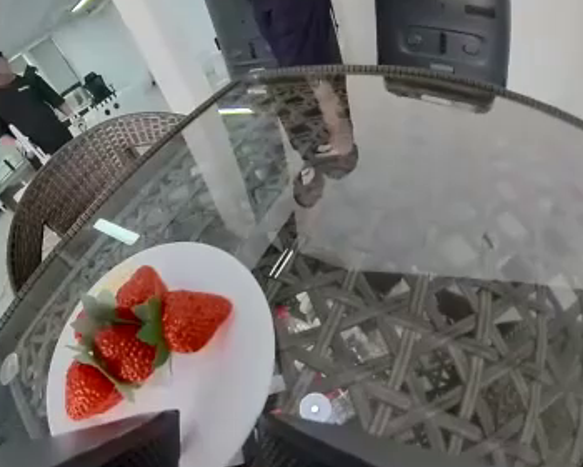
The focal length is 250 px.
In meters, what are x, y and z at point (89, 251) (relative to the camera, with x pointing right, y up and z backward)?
(-0.192, -0.009, -0.192)

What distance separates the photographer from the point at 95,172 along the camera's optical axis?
0.471 metres

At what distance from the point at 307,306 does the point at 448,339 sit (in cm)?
8.4

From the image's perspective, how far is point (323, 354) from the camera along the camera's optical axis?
0.132 meters

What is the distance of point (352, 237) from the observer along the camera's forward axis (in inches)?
7.10

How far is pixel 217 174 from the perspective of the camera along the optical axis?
0.243 meters

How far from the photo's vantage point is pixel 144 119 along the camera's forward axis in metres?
0.496

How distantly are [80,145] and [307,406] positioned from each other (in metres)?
0.648

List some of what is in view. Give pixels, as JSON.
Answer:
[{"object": "plate", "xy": [239, 352]}]

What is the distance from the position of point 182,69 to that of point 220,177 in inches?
58.33

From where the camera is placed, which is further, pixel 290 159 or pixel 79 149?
pixel 79 149

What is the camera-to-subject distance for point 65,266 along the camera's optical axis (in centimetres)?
18.1

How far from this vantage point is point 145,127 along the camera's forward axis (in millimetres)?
504

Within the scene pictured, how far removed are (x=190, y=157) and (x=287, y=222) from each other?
15.3cm

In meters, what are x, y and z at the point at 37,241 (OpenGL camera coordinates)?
(-0.513, 0.011, -0.355)

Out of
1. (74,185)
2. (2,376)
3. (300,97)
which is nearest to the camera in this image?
(2,376)

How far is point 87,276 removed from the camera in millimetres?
174

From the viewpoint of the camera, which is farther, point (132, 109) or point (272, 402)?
point (132, 109)
